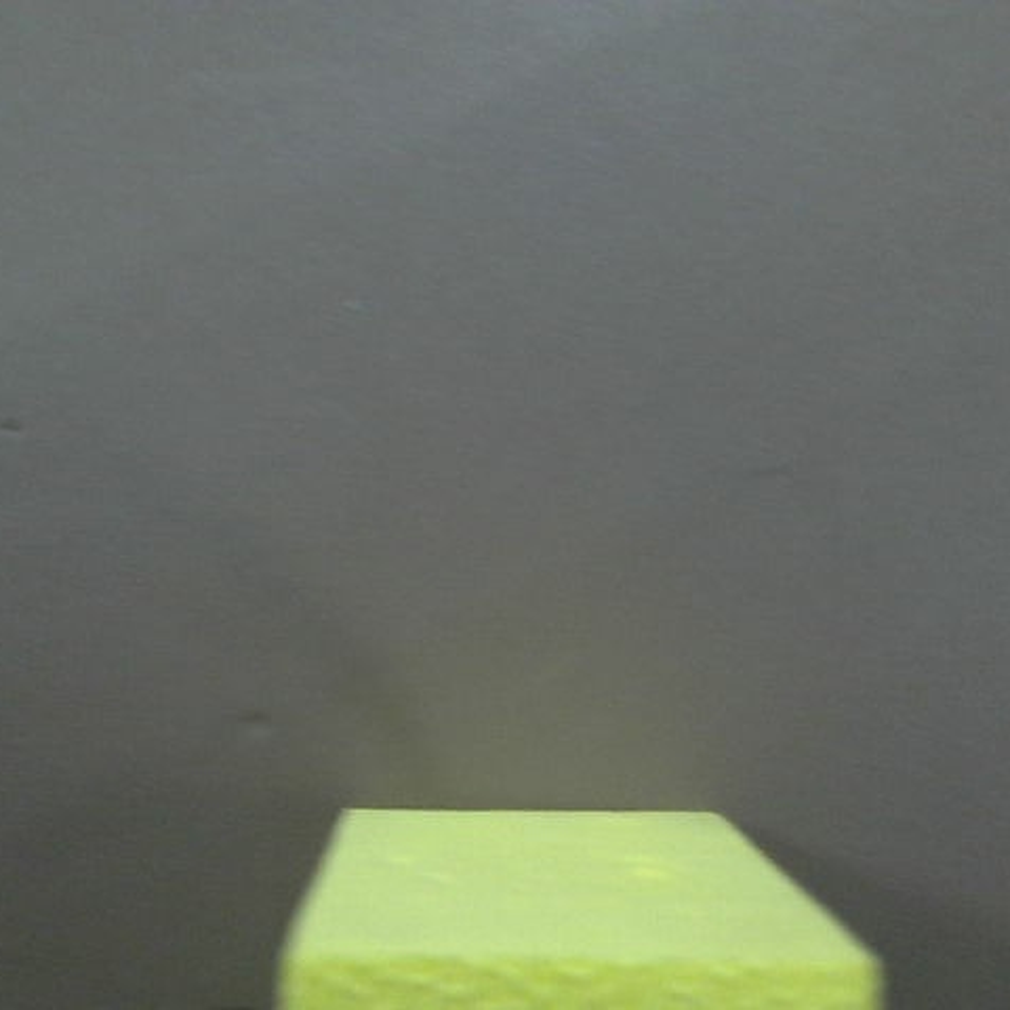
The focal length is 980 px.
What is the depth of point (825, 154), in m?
0.169
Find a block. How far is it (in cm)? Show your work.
Location: (436, 910)
Endpoints: (297, 910), (821, 910)
Span in pixels = 821 − 297 = 524 px
True span ≈ 6.1 cm
Depth = focal length × true span ÷ span in pixels = 980 × 6.1 ÷ 524 = 11.4 cm
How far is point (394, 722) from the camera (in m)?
0.162
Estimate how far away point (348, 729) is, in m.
0.162
